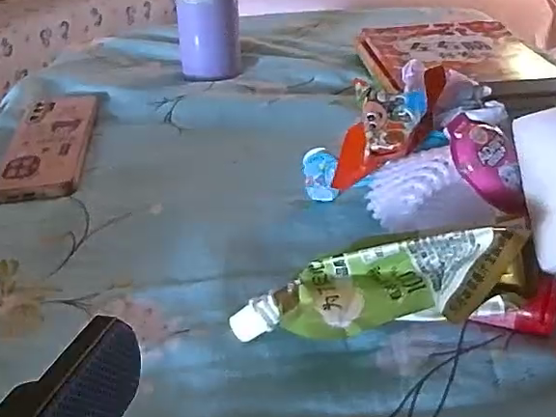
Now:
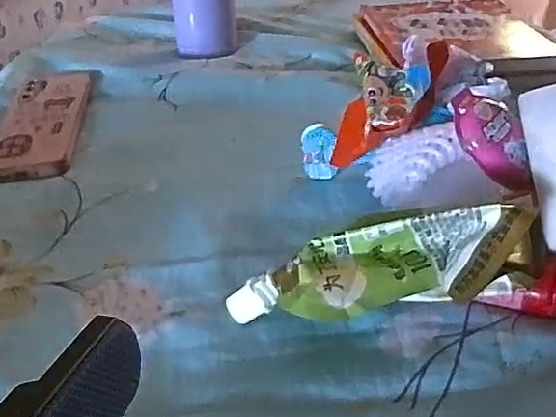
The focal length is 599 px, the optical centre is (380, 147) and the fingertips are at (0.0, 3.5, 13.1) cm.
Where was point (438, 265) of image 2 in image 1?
[433, 286]
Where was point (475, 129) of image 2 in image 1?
[470, 154]
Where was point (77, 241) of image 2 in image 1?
[84, 261]
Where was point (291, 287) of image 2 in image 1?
[292, 306]
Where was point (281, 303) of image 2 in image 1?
[282, 322]
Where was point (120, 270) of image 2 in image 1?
[126, 290]
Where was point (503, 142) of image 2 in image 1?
[497, 166]
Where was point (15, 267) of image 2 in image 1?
[24, 286]
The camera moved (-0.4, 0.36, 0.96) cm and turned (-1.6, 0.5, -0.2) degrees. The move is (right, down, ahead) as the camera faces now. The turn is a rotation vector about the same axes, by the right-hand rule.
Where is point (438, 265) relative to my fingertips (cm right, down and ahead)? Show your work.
Match in image 1: (433, 286)
Lens distortion: small
With the camera's turn undone = (433, 286) rotated by (1.6, -0.5, 0.2) degrees = (427, 269)
Disparity in x = 427 - 438 = -11 px
Pixels from centre = 427 - 380 = 47 px
Depth = (focal length * move right - pixels from centre * move ahead) / disparity = (599 * (-0.4) - 47 * 0.96) / (-11) = (-239.6 - 45.12) / (-11) = -284.72 / (-11) = 25.9 cm
Right of the camera = (x - centre x) * depth / focal length = (438 - 380) * 25.9 / 599 = 2.5 cm
Down from the camera = (y - centre y) * depth / focal length = (265 - 147) * 25.9 / 599 = 5.1 cm
From the fingertips = (right, down, depth) - fingertips = (2.5, 5.1, 25.9) - (0.0, 3.5, 13.1) = (2.5, 1.6, 12.8) cm
Is that point where the fingertips would close? no
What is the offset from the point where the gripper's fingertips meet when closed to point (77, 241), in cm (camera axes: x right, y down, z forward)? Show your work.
Match in image 1: (84, 261)
Lens distortion: too large to triangulate
Depth: about 30.5 cm
Right of the camera: about -17.1 cm
Down from the camera: about 5.3 cm
From the fingertips = (right, down, depth) - fingertips = (-17.1, 5.3, 30.5) - (0.0, 3.5, 13.1) = (-17.1, 1.8, 17.4) cm
Is that point where the fingertips would close? no
